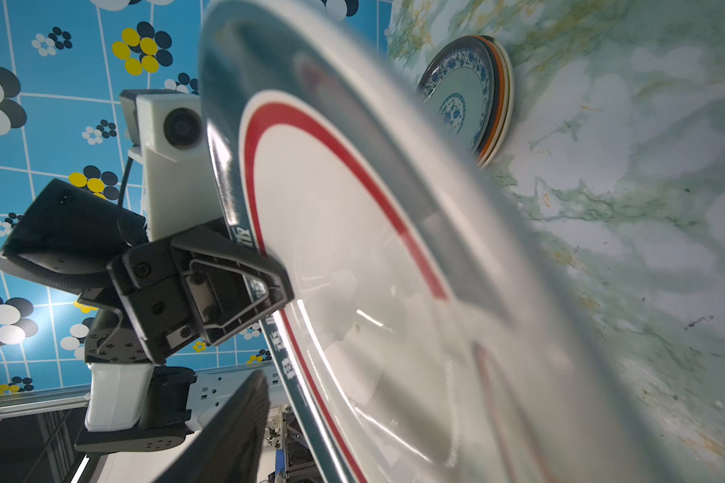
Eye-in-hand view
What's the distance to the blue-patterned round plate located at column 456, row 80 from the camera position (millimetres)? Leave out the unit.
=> 310
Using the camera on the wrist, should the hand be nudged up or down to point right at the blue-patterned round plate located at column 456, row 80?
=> up
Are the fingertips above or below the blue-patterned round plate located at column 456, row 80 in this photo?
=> below
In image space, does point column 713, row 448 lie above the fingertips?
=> no
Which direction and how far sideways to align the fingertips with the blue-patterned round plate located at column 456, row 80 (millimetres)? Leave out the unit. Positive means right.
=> 110
